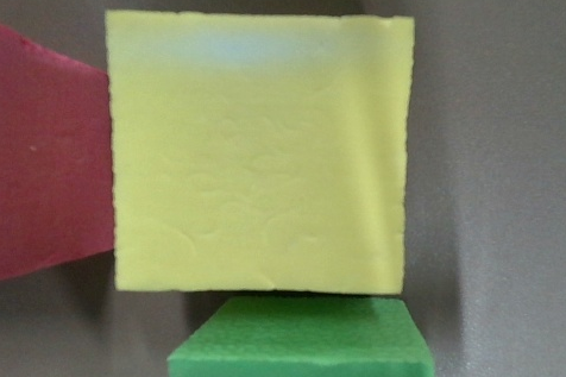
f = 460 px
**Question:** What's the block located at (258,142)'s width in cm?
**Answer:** 6 cm

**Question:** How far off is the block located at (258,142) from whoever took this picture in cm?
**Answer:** 9 cm

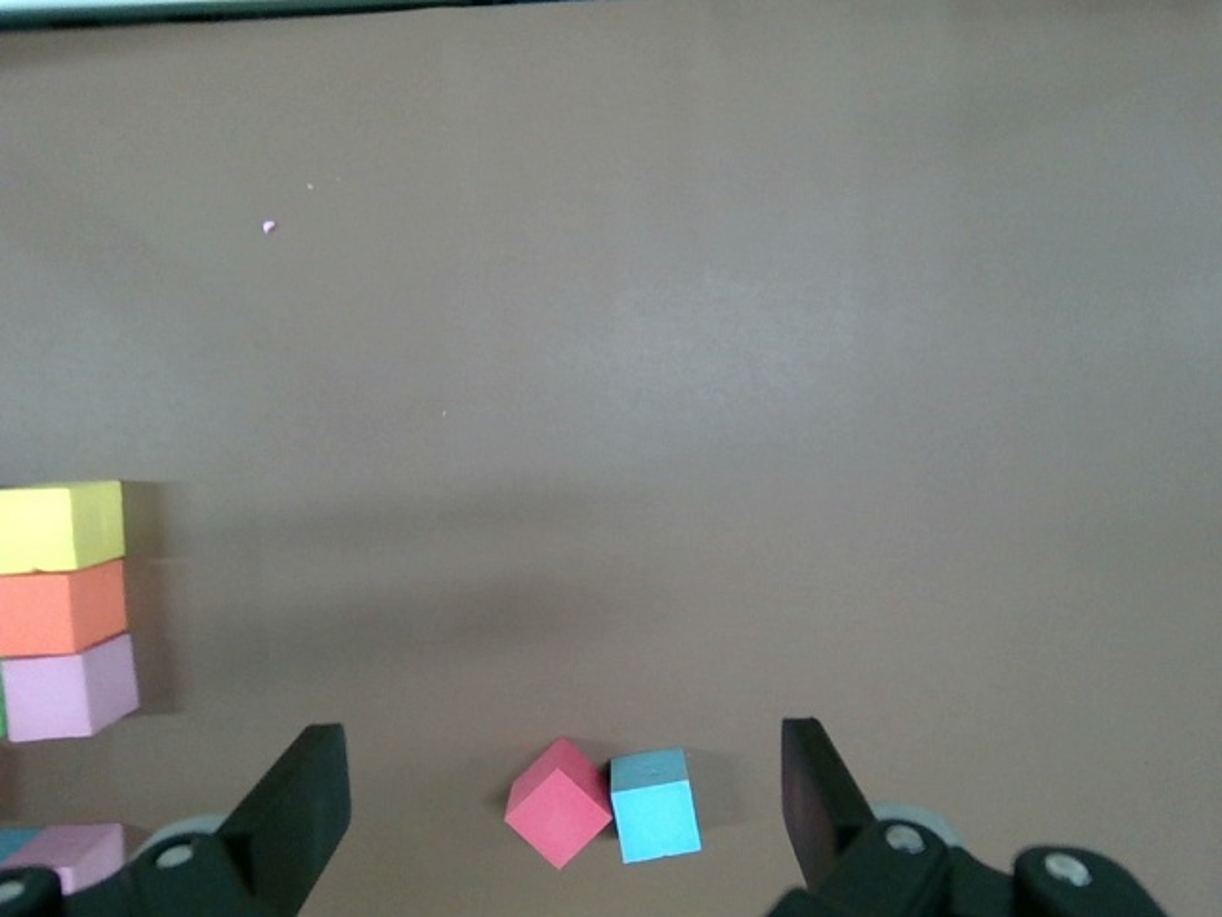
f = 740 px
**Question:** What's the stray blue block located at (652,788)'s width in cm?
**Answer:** 6 cm

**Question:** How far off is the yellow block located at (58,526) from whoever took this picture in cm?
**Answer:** 54 cm

